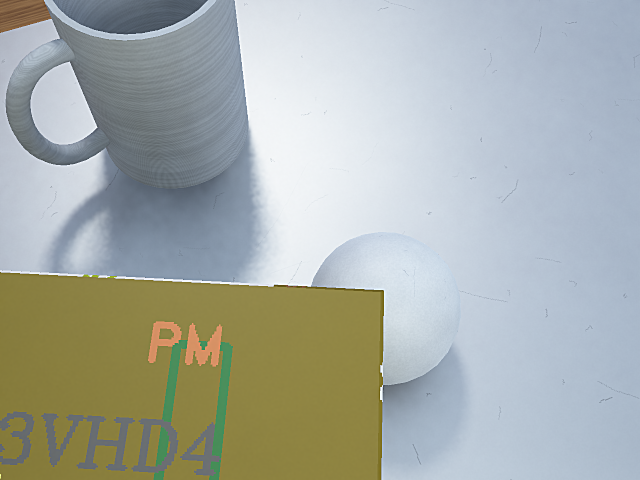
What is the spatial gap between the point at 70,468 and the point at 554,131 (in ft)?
1.131

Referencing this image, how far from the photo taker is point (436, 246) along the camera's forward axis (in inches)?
15.34

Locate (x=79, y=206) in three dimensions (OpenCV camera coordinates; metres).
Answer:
(-0.123, -0.017, 0.397)

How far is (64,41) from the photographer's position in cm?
32.0

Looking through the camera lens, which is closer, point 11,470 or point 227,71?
point 11,470

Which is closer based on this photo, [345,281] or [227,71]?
[345,281]

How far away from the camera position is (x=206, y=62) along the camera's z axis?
1.083 feet

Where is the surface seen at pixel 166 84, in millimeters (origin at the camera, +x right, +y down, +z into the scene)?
(-65, -66, 327)

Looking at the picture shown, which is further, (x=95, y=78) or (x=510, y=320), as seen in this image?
(x=510, y=320)

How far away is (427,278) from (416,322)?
19mm

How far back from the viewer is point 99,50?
30.8 cm

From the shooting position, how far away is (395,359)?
311 millimetres

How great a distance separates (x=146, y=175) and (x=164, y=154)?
26 millimetres

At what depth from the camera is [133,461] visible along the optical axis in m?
0.143

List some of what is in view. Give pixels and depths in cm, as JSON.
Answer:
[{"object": "mug", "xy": [144, 87], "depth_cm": 32.6}]

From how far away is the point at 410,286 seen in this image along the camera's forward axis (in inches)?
12.13

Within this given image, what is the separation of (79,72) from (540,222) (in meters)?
0.235

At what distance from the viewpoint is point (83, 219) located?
0.393 metres
